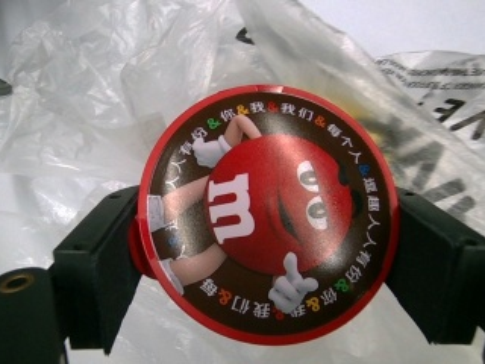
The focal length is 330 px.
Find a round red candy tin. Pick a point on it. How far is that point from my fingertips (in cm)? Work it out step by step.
Where the fingertips would meet: at (255, 201), depth ≈ 11.2 cm
Round red candy tin: at (265, 217), depth ≈ 8.2 cm
Ahead = object depth - fingertip depth = 8.2 - 11.2 = -3.0 cm
Right of the fingertips ≈ 0.0 cm
Down from the fingertips ≈ 0.2 cm
Distance = √(ahead² + right² + down²) = √((-3.0)² + 0.0² + 0.2²) = 3.0 cm
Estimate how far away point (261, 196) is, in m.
0.083
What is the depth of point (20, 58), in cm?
21.9
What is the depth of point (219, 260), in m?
0.080
